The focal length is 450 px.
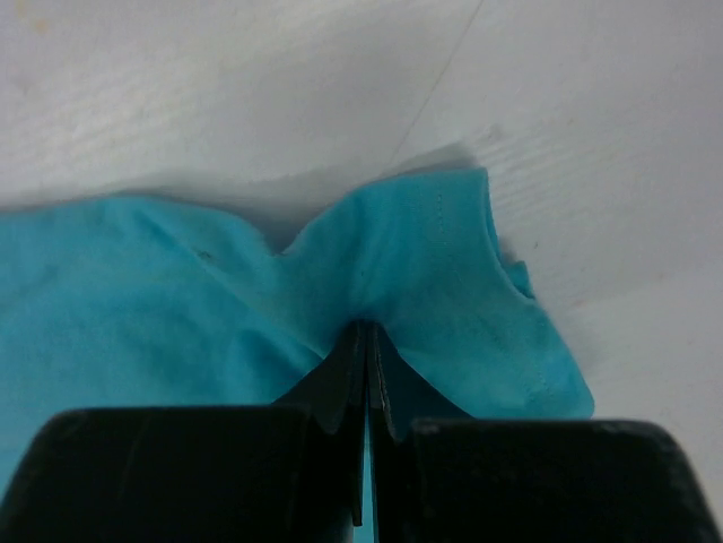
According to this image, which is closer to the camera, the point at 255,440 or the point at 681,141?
the point at 255,440

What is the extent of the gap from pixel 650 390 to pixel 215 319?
16.4 cm

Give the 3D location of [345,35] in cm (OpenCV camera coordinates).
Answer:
(-0.7, -6.5, 11.8)

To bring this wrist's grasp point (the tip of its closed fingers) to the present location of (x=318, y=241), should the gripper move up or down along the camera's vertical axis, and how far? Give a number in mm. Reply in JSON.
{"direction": "up", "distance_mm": 29}

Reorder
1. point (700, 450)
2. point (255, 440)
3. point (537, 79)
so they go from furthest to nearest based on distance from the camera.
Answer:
point (700, 450), point (537, 79), point (255, 440)

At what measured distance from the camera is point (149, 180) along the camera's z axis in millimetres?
137

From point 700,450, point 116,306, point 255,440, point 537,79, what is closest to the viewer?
point 255,440

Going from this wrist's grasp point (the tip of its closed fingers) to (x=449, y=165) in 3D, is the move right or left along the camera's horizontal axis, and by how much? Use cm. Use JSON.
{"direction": "right", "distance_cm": 2.5}

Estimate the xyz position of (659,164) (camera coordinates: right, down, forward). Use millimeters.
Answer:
(87, -34, 132)

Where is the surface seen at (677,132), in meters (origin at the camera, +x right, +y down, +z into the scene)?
(0.089, -0.042, 0.128)

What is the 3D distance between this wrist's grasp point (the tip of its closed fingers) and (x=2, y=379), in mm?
129

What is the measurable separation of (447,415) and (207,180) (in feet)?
0.34

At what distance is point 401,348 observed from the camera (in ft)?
0.48

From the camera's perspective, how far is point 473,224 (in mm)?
130

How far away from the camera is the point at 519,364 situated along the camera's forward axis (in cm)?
14.9

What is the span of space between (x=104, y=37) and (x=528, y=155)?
0.405ft

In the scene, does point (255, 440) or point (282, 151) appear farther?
point (282, 151)

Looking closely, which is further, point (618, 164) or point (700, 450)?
point (700, 450)

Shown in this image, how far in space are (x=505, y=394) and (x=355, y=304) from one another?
0.06 metres

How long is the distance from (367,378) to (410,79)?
0.08 meters

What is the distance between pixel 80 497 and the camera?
30 mm

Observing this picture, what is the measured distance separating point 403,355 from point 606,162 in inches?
3.40

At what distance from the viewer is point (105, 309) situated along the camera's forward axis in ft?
0.47

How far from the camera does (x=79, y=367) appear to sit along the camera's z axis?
0.499ft

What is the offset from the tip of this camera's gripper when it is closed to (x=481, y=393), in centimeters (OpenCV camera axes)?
(4.0, 2.2, 0.5)

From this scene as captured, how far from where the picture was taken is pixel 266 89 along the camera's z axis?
125 millimetres

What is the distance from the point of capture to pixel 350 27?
0.386ft
